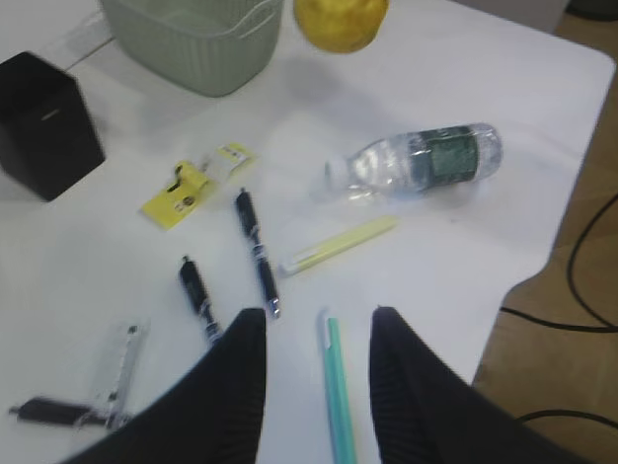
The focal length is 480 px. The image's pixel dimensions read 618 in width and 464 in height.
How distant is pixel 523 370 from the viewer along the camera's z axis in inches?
45.25

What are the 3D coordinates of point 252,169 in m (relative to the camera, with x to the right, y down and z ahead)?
(-0.061, -0.068, 0.523)

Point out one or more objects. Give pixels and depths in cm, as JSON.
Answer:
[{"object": "pens", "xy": [258, 253], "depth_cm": 45.2}]

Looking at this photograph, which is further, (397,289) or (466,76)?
(466,76)

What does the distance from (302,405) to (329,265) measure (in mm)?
129

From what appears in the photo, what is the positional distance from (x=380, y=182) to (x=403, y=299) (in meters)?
0.12

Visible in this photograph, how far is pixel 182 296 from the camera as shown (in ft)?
1.42

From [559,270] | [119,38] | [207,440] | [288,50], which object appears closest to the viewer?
[207,440]

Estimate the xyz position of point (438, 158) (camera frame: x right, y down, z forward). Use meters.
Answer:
(0.128, -0.072, 0.476)

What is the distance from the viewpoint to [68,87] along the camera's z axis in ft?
1.42

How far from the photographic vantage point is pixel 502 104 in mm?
602

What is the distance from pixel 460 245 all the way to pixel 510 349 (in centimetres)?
81.9

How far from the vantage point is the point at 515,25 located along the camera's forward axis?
0.70 metres

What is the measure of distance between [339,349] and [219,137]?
28.1 centimetres

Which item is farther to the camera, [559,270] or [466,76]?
[559,270]

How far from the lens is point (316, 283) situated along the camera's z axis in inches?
17.61

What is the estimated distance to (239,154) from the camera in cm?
51.9

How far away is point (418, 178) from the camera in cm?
48.5
